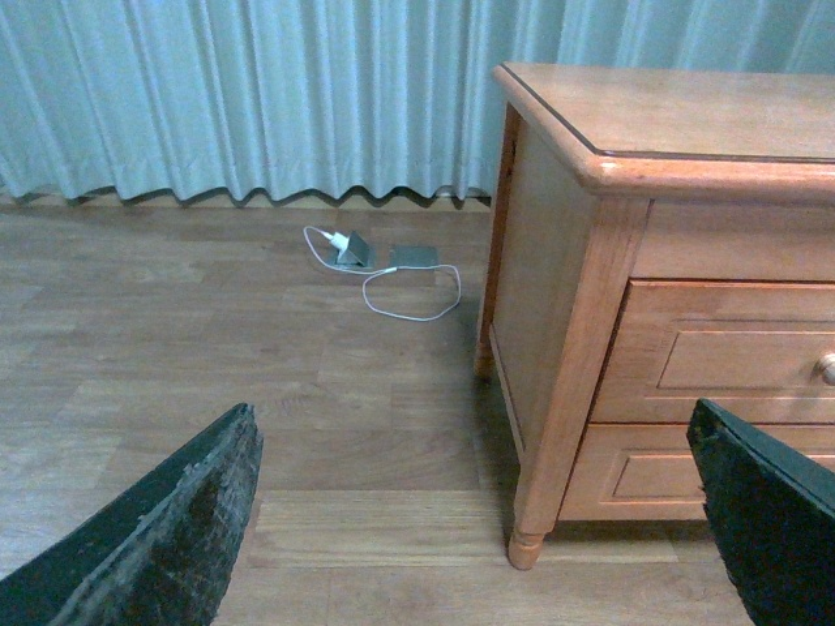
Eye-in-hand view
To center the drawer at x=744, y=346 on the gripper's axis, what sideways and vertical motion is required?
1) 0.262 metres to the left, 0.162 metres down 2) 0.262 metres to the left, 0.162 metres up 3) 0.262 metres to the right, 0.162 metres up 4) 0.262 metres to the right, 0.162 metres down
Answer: 4
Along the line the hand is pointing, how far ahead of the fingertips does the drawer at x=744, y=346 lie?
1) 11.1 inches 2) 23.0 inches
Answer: 1
